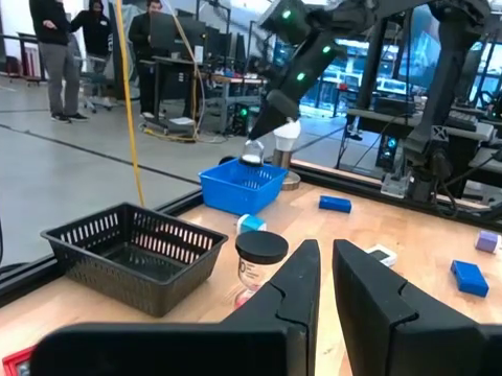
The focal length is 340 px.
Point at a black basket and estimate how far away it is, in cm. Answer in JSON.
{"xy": [129, 251], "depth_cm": 41.8}
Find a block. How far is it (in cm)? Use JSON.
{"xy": [471, 281], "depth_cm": 44.4}
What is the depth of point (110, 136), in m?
3.573
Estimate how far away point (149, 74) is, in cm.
371.3
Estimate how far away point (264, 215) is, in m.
0.579
